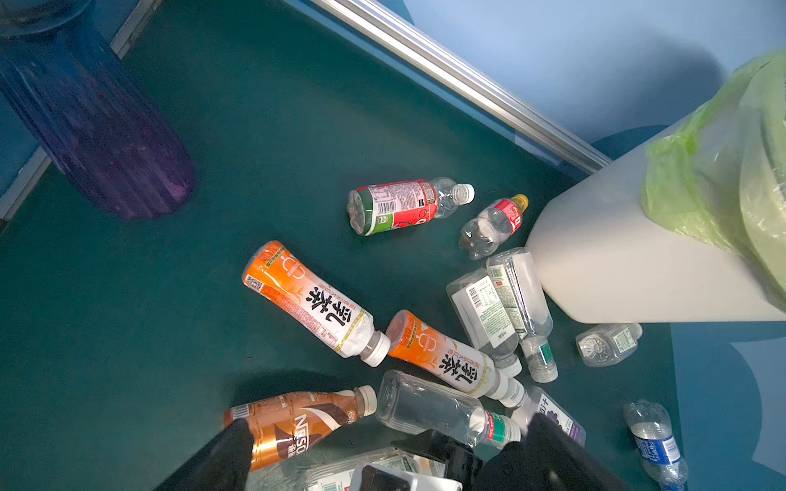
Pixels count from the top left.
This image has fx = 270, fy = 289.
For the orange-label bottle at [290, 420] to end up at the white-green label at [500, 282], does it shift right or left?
right
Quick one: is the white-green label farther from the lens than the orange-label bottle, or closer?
farther
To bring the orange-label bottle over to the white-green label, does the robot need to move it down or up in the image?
up
